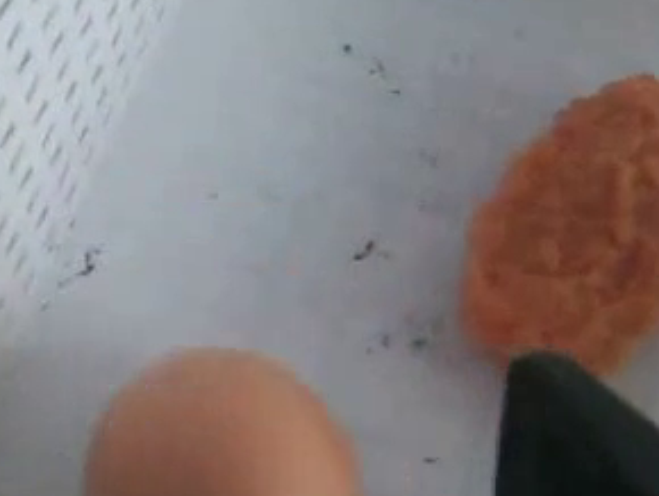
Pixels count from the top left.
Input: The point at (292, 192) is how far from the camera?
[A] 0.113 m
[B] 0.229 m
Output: [B] 0.229 m
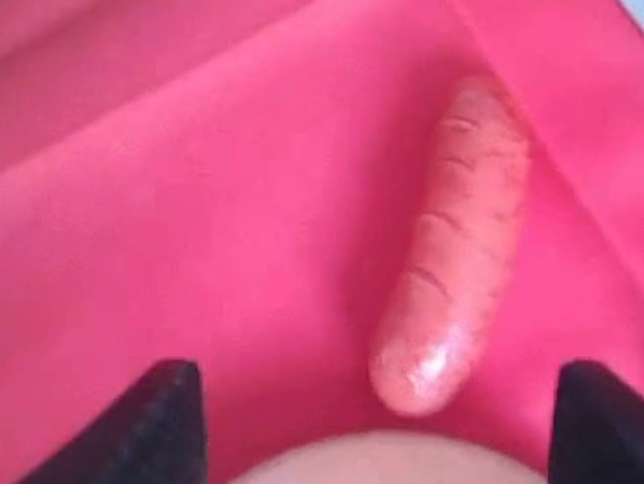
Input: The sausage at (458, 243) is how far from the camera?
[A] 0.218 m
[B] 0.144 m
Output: [A] 0.218 m
